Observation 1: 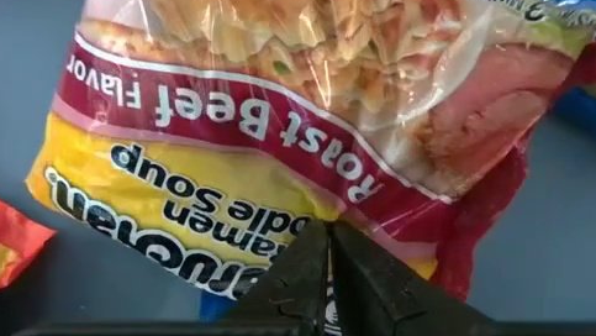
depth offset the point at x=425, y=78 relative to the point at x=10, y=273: -3 cm
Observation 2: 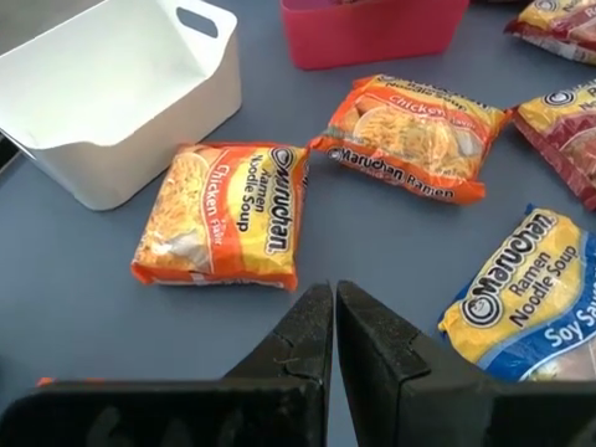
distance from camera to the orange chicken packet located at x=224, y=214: 27 cm
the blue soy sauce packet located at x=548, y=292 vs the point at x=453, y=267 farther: The point at x=453, y=267
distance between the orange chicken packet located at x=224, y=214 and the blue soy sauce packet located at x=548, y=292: 21 cm
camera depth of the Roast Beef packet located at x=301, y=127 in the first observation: 9 cm
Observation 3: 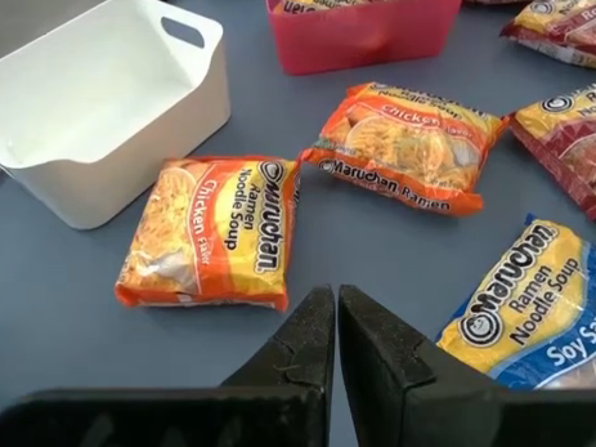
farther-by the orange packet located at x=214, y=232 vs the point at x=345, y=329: 18 cm
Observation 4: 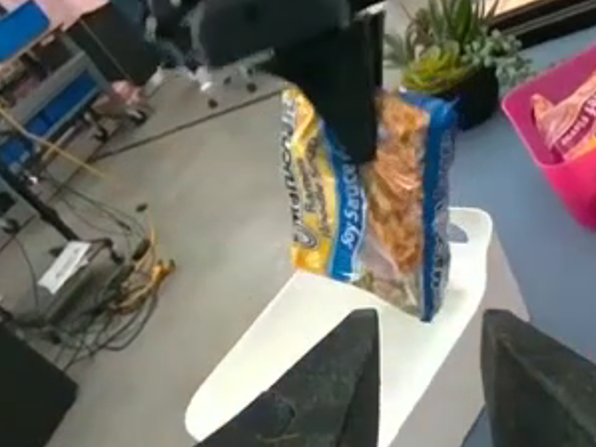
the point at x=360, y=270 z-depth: 38 cm
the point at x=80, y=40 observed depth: 503 cm
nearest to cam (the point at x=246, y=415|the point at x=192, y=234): The point at x=246, y=415
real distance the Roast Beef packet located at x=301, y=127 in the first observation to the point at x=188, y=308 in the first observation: 8 cm
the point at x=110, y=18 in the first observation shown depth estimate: 9 cm
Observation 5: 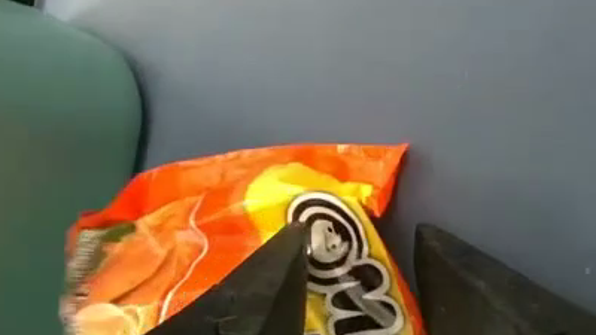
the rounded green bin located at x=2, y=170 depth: 16 cm
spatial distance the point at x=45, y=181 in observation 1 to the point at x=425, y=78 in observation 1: 10 cm
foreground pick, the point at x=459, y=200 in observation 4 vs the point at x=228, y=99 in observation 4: The point at x=459, y=200 in observation 4
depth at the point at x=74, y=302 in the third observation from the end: 29 cm
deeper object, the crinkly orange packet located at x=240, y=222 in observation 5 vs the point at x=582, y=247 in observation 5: The crinkly orange packet located at x=240, y=222 in observation 5
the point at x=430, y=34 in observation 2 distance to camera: 41 cm
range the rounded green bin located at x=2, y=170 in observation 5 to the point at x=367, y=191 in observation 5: 12 cm
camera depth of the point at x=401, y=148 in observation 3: 30 cm
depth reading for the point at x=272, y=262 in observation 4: 246 cm
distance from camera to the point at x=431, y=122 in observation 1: 9 cm
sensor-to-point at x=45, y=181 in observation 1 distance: 10 cm
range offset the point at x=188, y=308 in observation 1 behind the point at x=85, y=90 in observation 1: 5 cm
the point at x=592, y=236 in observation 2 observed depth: 25 cm
